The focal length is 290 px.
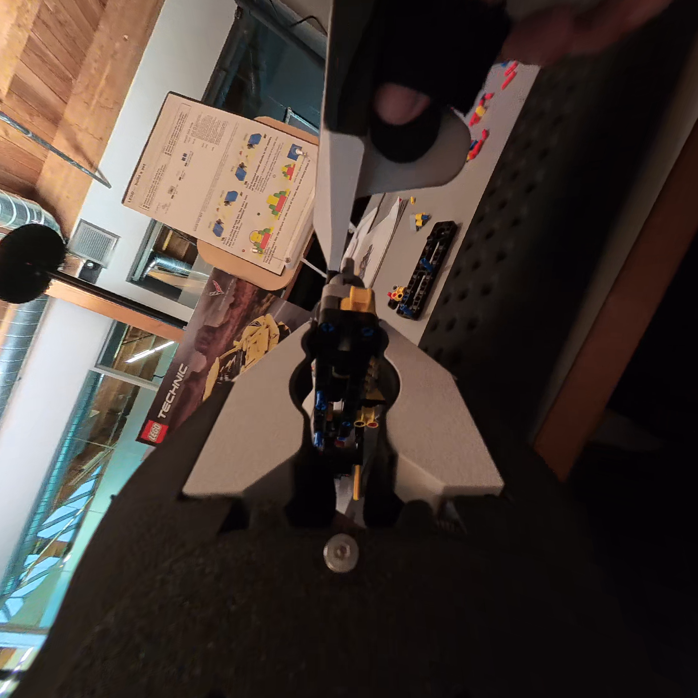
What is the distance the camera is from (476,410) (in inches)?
3.28

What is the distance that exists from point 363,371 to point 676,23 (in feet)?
0.773

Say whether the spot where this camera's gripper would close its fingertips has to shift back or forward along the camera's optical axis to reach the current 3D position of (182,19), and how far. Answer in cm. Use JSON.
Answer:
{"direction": "forward", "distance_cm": 302.2}

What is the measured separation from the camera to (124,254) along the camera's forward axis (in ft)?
11.399

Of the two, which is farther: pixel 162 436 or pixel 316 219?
pixel 162 436

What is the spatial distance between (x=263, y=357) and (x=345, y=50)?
95 millimetres

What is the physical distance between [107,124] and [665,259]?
4726 millimetres

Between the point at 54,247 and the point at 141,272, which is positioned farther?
the point at 141,272

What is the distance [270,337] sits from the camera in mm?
632

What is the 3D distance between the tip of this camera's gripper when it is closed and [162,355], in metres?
4.836

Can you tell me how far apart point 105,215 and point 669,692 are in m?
4.652

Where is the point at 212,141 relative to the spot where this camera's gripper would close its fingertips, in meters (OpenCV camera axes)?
(-0.306, -0.452, 0.505)

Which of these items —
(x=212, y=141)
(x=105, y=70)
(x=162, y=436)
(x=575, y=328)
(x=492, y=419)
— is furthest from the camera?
(x=105, y=70)

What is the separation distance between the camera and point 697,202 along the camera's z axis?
129 millimetres

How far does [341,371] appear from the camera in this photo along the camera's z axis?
12.6cm

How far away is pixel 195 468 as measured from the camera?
67 mm

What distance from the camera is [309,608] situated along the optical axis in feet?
0.143

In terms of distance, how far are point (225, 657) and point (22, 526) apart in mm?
5750

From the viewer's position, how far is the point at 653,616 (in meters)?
0.115

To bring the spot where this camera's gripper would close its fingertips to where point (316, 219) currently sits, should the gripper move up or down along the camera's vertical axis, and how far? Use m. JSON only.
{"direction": "up", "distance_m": 0.047}

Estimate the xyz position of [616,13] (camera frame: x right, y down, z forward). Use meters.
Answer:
(0.089, -0.112, 0.098)

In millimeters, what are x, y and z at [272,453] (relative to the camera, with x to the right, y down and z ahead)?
(-18, 25, 71)

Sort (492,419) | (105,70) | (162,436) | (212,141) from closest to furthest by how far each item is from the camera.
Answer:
(492,419) < (162,436) < (212,141) < (105,70)

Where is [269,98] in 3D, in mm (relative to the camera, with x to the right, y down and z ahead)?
(-1100, -3465, 4054)

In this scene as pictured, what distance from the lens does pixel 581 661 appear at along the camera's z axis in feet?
0.129

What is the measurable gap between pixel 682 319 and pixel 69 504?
18.923 feet
